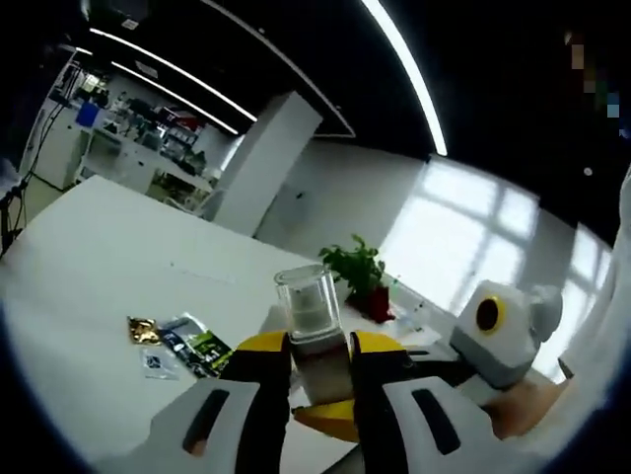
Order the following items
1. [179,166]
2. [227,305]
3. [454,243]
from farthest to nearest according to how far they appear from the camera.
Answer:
[179,166] → [454,243] → [227,305]

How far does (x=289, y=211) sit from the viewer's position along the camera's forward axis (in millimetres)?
3816

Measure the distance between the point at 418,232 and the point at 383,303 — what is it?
5.568 ft

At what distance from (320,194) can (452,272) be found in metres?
2.40

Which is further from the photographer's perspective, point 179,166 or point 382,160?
point 382,160

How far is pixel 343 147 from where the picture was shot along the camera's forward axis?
142.02 inches

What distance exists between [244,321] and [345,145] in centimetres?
370.1

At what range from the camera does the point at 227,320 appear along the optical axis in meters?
0.44

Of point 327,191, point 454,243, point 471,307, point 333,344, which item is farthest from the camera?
point 327,191

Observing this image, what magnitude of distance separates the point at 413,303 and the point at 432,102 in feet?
7.14

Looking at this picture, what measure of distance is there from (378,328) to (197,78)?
5343 millimetres

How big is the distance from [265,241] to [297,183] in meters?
1.27

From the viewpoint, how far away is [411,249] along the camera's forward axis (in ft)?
7.99

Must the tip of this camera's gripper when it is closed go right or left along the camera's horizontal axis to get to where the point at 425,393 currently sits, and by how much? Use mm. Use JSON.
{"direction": "right", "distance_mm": 35}

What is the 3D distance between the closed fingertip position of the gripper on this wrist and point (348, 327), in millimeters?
762

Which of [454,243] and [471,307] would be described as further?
[454,243]

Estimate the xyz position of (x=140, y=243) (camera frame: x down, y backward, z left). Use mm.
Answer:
(20, -454, 536)

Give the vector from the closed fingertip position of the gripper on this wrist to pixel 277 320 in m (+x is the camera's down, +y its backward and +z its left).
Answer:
(0.068, -0.150, 0.057)

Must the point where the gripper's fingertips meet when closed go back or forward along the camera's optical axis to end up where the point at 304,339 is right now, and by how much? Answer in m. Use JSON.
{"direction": "back", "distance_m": 0.032}

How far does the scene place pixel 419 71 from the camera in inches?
46.67

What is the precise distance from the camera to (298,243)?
11.400ft

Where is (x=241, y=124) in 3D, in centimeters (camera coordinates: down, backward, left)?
(-318.2, -504.9, 224.0)

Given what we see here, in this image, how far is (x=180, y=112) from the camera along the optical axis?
3.75 metres

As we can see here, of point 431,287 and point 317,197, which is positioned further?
point 317,197

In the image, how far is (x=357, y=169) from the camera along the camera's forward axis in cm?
327.0

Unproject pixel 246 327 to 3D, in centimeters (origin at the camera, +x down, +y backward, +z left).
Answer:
(22.5, -46.3, 18.1)

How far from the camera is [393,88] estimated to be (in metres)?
2.01
